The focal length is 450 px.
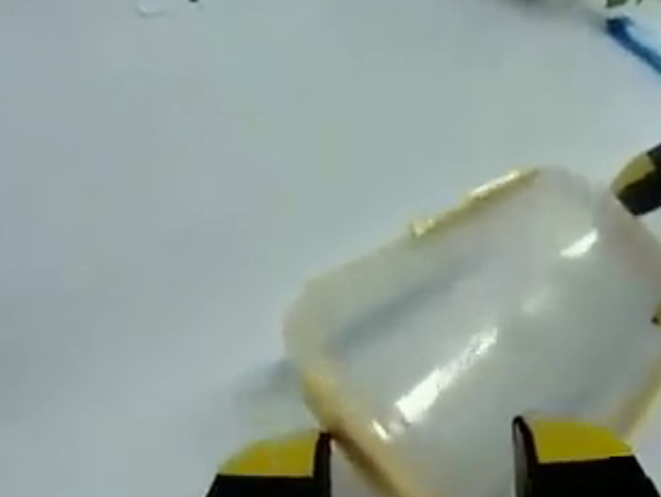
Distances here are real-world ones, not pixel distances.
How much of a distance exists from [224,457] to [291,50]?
0.30 m

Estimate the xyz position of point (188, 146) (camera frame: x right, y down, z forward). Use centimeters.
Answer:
(-8.8, -6.0, 26.2)

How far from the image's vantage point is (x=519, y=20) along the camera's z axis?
51.2 cm

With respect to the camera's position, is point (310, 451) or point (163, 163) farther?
point (163, 163)

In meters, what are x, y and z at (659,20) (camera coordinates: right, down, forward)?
(0.894, -0.641, 0.893)

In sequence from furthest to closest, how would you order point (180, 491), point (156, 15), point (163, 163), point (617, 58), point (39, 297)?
point (617, 58) → point (156, 15) → point (163, 163) → point (39, 297) → point (180, 491)

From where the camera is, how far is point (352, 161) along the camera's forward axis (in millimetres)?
280

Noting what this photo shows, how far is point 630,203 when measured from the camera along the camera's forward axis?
19.6cm

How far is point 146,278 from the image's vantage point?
20.8cm

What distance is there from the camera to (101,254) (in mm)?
209

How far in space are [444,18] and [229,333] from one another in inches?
16.76

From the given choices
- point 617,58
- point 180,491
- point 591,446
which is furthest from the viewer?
point 617,58

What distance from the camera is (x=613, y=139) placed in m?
0.38

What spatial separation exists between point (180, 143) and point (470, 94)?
24.3 centimetres

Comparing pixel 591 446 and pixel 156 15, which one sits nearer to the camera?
pixel 591 446

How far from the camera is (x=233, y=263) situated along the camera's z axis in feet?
0.73

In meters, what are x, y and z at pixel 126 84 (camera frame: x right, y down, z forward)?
(-0.149, -0.111, 0.284)

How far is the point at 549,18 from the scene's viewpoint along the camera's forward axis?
1.833ft

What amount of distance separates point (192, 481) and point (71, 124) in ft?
0.73

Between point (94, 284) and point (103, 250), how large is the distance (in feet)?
0.07

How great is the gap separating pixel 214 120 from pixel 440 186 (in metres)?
0.15

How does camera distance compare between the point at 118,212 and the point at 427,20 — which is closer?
the point at 118,212

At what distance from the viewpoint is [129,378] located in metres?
0.18
